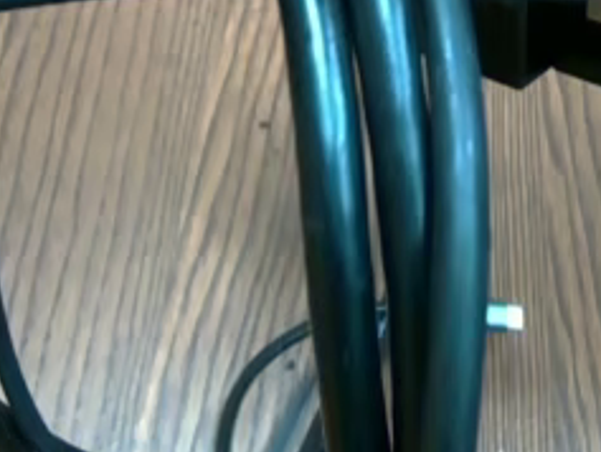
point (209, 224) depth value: 37 centimetres
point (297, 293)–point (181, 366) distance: 6 centimetres
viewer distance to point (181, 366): 34 centimetres
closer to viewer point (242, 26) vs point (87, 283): point (87, 283)
